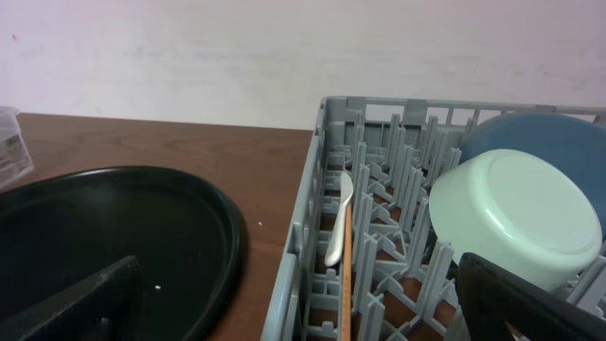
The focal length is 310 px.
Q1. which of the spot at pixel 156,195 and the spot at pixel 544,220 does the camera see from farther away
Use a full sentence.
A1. From the camera's viewpoint, the farther of the spot at pixel 156,195 and the spot at pixel 544,220 is the spot at pixel 156,195.

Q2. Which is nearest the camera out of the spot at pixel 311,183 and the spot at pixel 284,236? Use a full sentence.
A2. Of the spot at pixel 311,183 and the spot at pixel 284,236, the one in front from the camera's view is the spot at pixel 311,183.

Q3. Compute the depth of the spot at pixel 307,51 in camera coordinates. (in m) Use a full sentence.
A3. The camera depth at the spot at pixel 307,51 is 0.547 meters.

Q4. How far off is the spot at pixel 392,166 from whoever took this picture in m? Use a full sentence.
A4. The distance from the camera to the spot at pixel 392,166 is 0.426 meters.

